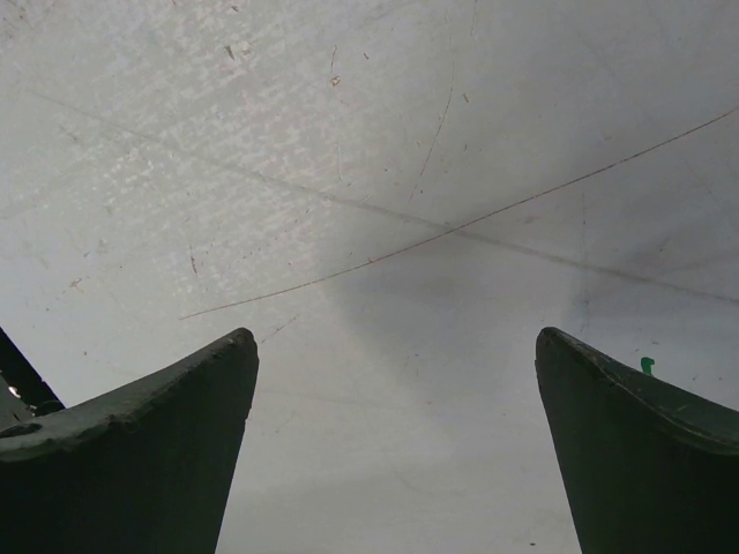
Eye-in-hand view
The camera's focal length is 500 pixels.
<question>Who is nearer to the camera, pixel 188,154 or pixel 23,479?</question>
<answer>pixel 23,479</answer>
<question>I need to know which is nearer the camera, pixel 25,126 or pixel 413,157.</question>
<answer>pixel 413,157</answer>
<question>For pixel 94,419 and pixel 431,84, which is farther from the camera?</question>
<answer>pixel 431,84</answer>
